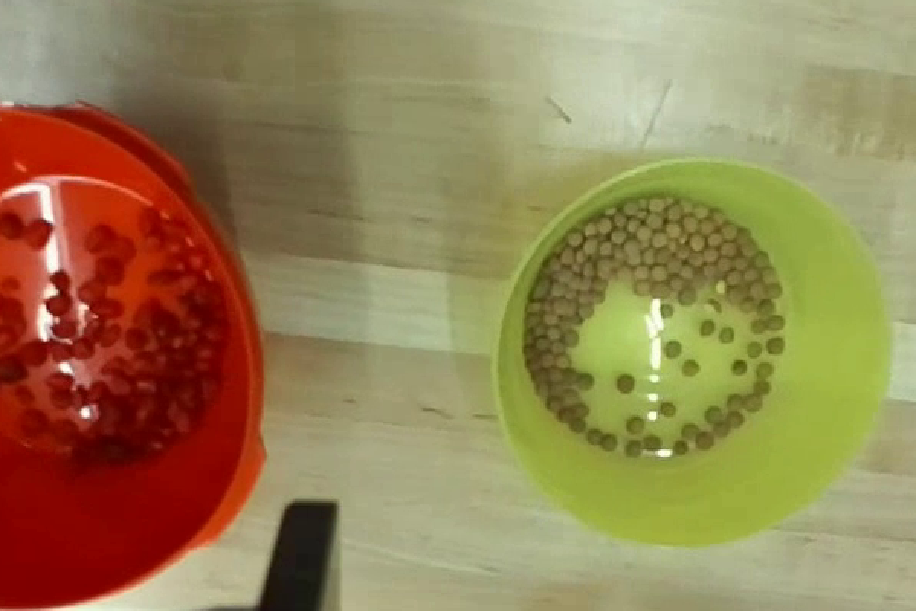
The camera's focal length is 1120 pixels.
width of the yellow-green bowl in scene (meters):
0.12
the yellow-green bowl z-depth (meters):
0.37
